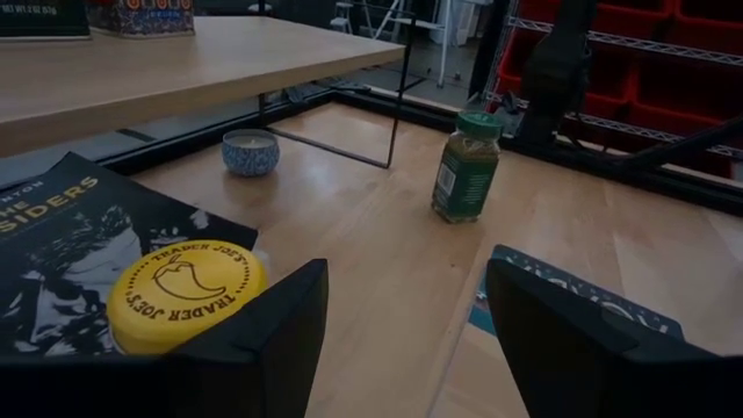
- sideways and up-down TCP shift to the yellow cap (mm): left by 68, then down by 6
- the small patterned bowl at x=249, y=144 along-axis distance ahead of gripper (mm): 312
- side shift to align with the small patterned bowl (mm): left by 148
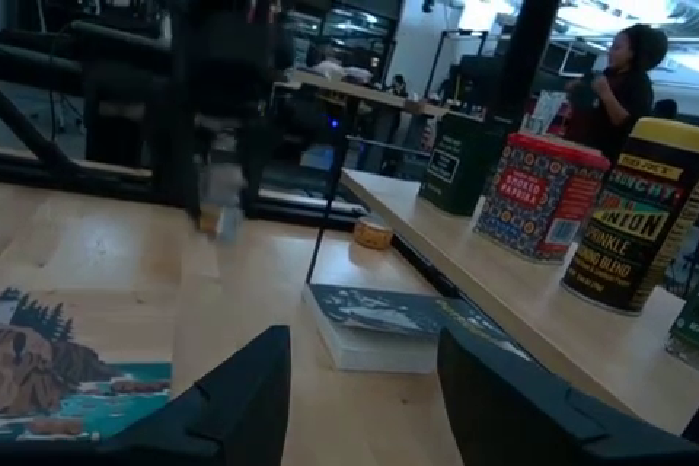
- the book along-axis distance ahead of gripper (mm): 314
- side shift to align with the book (mm): right by 46
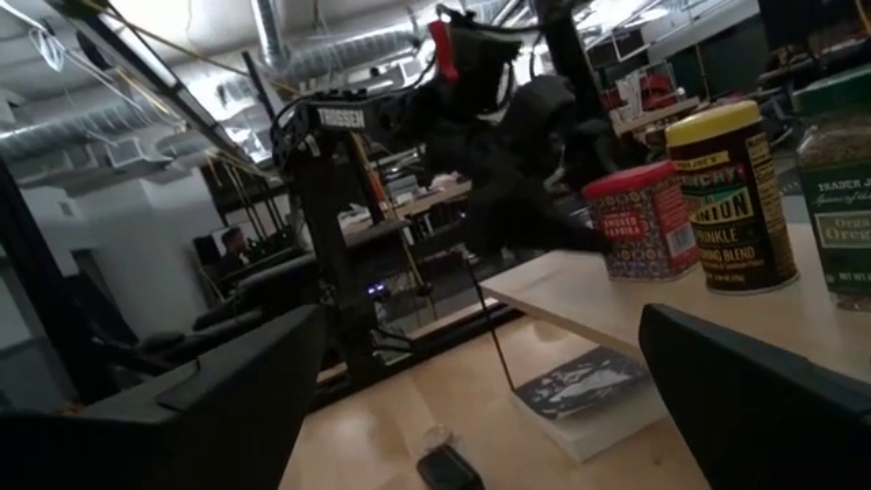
- the jar at x=833, y=104 along-axis distance ahead of gripper (mm): 105
- side shift to align with the jar at x=833, y=104 (mm): right by 160
